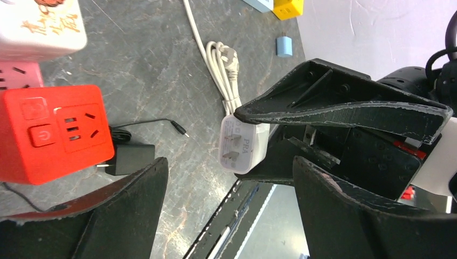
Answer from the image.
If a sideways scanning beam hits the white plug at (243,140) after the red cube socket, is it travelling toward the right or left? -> Right.
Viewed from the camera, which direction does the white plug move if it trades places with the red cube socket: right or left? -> Left.
